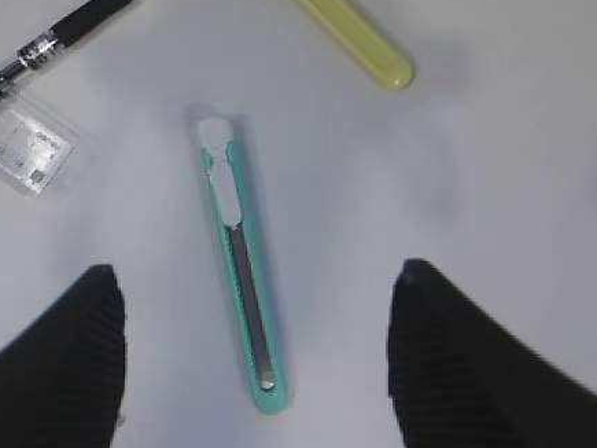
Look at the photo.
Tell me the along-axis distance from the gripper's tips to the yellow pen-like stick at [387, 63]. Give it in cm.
18.0 centimeters.
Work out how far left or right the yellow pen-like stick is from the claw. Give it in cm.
Right: 6.3 centimeters.
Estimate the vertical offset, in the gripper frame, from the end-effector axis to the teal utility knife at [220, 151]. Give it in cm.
Down: 5.3 centimeters.
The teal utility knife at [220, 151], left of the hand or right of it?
Left.
